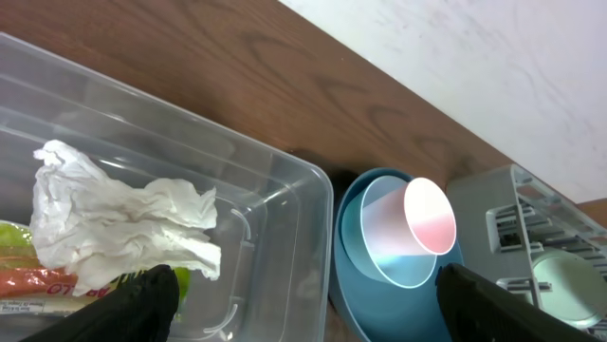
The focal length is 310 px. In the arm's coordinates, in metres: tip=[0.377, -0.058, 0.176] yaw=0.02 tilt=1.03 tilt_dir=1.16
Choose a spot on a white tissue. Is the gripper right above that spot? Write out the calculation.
White tissue: at (112, 229)
Going straight down, the gripper lands at: (165, 300)
Gap right in the picture ≈ -0.048 m
Gap up in the picture ≈ 0.040 m
Picture right, in the arm's axes = (cos(yaw), sin(yaw)) = (cos(0.02), sin(0.02)) = (1.000, 0.020)
Picture up, in the arm's axes = (-sin(yaw), cos(yaw)) = (-0.020, 1.000)
Move = gap right × picture right + gap up × picture up = -0.048 × (1.000, 0.020) + 0.040 × (-0.020, 1.000) = (-0.049, 0.039) m
Goal = tip + move = (0.377, -0.058) + (-0.049, 0.039) = (0.328, -0.019) m
Length of the move = √((-0.049)² + 0.039²) = 0.063 m
Lined up (within 0.02 m)? 0.063 ≥ 0.02, so no
